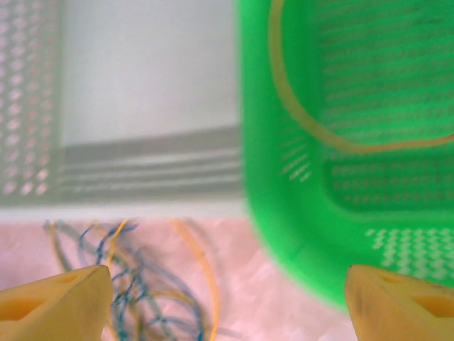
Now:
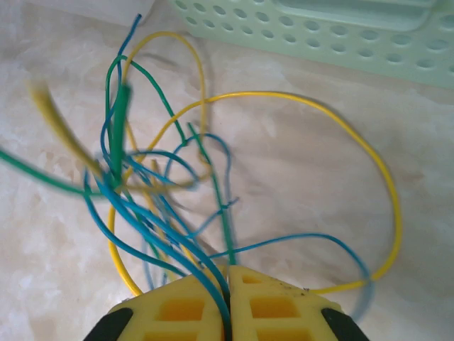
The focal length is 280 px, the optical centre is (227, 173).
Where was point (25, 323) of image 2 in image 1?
out of view
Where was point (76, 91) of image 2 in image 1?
out of view
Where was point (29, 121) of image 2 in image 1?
out of view
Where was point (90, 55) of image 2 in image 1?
out of view
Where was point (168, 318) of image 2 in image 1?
on the gripper
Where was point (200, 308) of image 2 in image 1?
on the gripper
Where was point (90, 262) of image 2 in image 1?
out of view
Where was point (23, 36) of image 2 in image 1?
out of view
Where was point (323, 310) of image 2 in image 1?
on the gripper
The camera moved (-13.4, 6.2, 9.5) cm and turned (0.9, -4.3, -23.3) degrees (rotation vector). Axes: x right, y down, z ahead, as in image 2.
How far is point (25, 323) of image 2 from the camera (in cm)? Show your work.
Match in image 1: out of view, so can't triangulate
Depth: about 20.4 cm
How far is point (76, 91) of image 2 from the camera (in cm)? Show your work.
Match in image 1: out of view, so can't triangulate
Depth: about 24.9 cm
